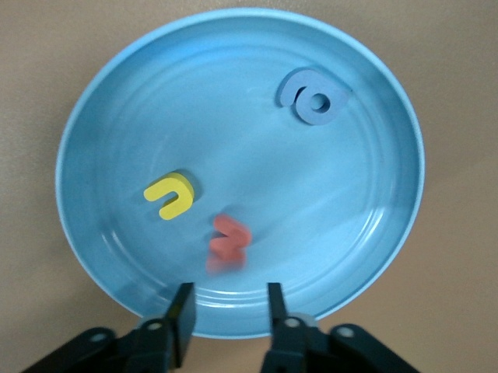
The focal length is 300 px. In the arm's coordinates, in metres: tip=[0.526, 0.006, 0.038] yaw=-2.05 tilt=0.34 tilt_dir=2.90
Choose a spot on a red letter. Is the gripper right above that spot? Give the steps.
Red letter: pixel (228, 242)
Where the gripper would land: (228, 254)
Offset right in the image ≈ 0.000 m
Offset up in the image ≈ 0.009 m
Image right, in the arm's axes = (cos(yaw), sin(yaw)) = (cos(-2.05), sin(-2.05)) = (-0.461, -0.887)
Image up, in the arm's axes = (-sin(yaw), cos(yaw)) = (0.887, -0.461)
Move = offset right · image right + offset up · image up = 0.000 · (-0.461, -0.887) + 0.009 · (0.887, -0.461) = (0.008, -0.004) m
New position = tip + move = (0.526, 0.006) + (0.008, -0.004) = (0.534, 0.002) m
Distance to move = √(0.008² + (-0.004)²) = 0.009 m
Lined up (within 0.02 m)? 0.009 < 0.02, so yes
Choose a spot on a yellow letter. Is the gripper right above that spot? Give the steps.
Yellow letter: pixel (184, 191)
Where the gripper would land: (228, 254)
Offset right in the image ≈ -0.024 m
Offset up in the image ≈ 0.048 m
Image right, in the arm's axes = (cos(yaw), sin(yaw)) = (cos(-2.05), sin(-2.05)) = (-0.461, -0.887)
Image up, in the arm's axes = (-sin(yaw), cos(yaw)) = (0.887, -0.461)
Move = offset right · image right + offset up · image up = -0.024 · (-0.461, -0.887) + 0.048 · (0.887, -0.461) = (0.054, -0.001) m
New position = tip + move = (0.526, 0.006) + (0.054, -0.001) = (0.580, 0.005) m
Distance to move = √(0.054² + (-0.001)²) = 0.054 m
Lined up (within 0.02 m)? 0.054 ≥ 0.02, so no
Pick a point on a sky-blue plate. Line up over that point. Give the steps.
Sky-blue plate: pixel (117, 116)
Where the gripper would land: (228, 254)
Offset right in the image ≈ -0.052 m
Offset up in the image ≈ 0.094 m
Image right, in the arm's axes = (cos(yaw), sin(yaw)) = (cos(-2.05), sin(-2.05)) = (-0.461, -0.887)
Image up, in the arm's axes = (-sin(yaw), cos(yaw)) = (0.887, -0.461)
Move = offset right · image right + offset up · image up = -0.052 · (-0.461, -0.887) + 0.094 · (0.887, -0.461) = (0.107, 0.003) m
New position = tip + move = (0.526, 0.006) + (0.107, 0.003) = (0.633, 0.009) m
Distance to move = √(0.107² + 0.003²) = 0.107 m
Lined up before moving (within 0.02 m)? 0.107 ≥ 0.02, so no
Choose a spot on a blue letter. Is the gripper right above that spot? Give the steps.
Blue letter: pixel (313, 97)
Where the gripper would land: (228, 254)
Offset right in the image ≈ 0.048 m
Offset up in the image ≈ 0.099 m
Image right, in the arm's axes = (cos(yaw), sin(yaw)) = (cos(-2.05), sin(-2.05)) = (-0.461, -0.887)
Image up, in the arm's axes = (-sin(yaw), cos(yaw)) = (0.887, -0.461)
Move = offset right · image right + offset up · image up = 0.048 · (-0.461, -0.887) + 0.099 · (0.887, -0.461) = (0.066, -0.088) m
New position = tip + move = (0.526, 0.006) + (0.066, -0.088) = (0.592, -0.082) m
Distance to move = √(0.066² + (-0.088)²) = 0.110 m
Lined up (within 0.02 m)? 0.110 ≥ 0.02, so no
